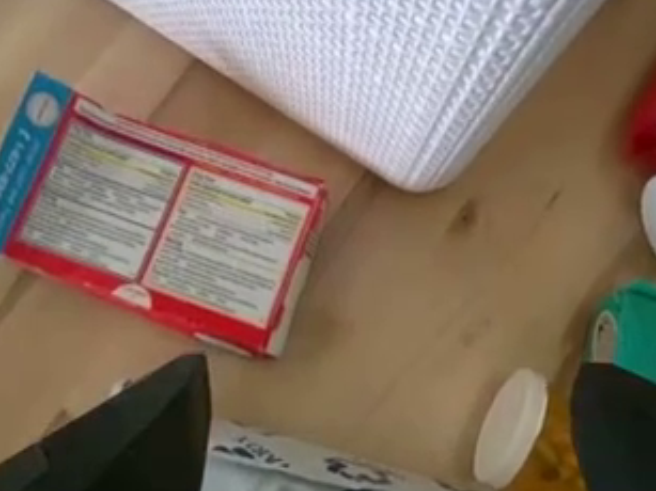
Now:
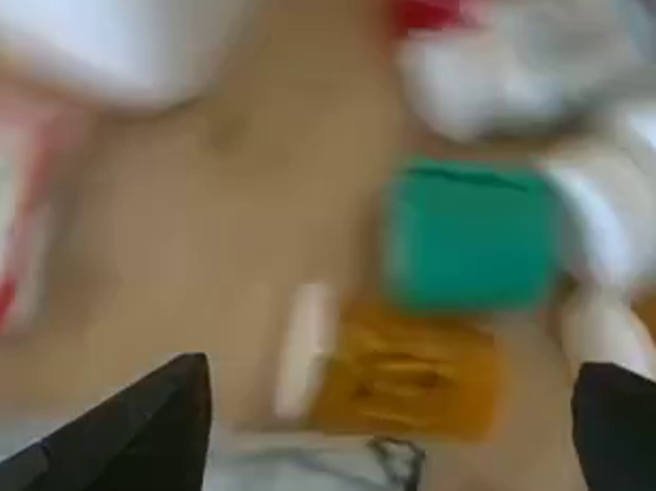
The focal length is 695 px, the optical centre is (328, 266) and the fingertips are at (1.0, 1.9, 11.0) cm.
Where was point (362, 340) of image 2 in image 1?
[553, 429]
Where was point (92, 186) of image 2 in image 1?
[344, 249]
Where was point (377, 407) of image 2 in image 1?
out of view
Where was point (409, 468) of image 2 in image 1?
out of view
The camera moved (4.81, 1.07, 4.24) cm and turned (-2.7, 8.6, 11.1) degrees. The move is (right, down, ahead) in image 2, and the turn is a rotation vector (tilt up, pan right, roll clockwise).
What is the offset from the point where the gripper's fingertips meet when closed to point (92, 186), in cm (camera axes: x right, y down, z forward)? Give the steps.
Same point in image 1: (344, 249)
Lens distortion: small
Without the rotation = (344, 249) rotated by (2.7, -8.6, -11.1) degrees = (233, 223)
Parallax in x = 233 - 92 = 141 px
Pixels from centre = 233 - 328 = -95 px
Depth = (focal length × move right - pixels from centre × move ahead) / parallax = (695 × 4.81 - (-95) × 4.24) / 141 = (3342.95 - (-402.8)) / 141 = 3745.75 / 141 = 26.6 cm
Right of the camera = (x - centre x) × depth / focal length = (92 - 328) × 26.6 / 695 = -9.0 cm
Down from the camera = (y - centre y) × depth / focal length = (186 - 266) × 26.6 / 695 = -3.1 cm
From the fingertips = (right, down, depth) - fingertips = (-9.0, -3.1, 26.6) - (1.0, 1.9, 11.0) = (-10.0, -5.0, 15.6) cm
Between the fingers? no
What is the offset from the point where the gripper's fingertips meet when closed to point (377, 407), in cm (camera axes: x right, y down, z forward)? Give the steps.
Same point in image 1: out of view, so can't triangulate
Estimated depth ≈ 24.9 cm
Right of the camera = (x - centre x) × depth / focal length = (377 - 328) × 24.9 / 695 = 1.8 cm
Down from the camera = (y - centre y) × depth / focal length = (407 - 266) × 24.9 / 695 = 5.1 cm
From the fingertips = (right, down, depth) - fingertips = (1.8, 5.1, 24.9) - (1.0, 1.9, 11.0) = (0.8, 3.2, 13.9) cm
Between the fingers? no
